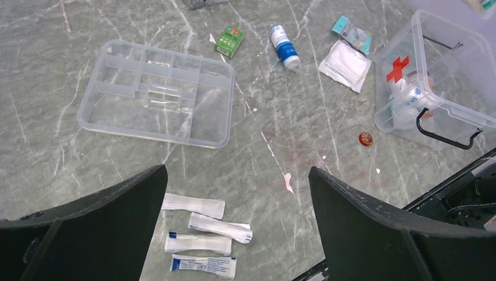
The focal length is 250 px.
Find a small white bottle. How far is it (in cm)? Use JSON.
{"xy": [283, 45], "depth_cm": 47.3}
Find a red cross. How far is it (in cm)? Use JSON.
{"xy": [398, 64], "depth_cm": 46.5}
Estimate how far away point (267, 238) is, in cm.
35.3
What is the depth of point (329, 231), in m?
0.11
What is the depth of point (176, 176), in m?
0.35
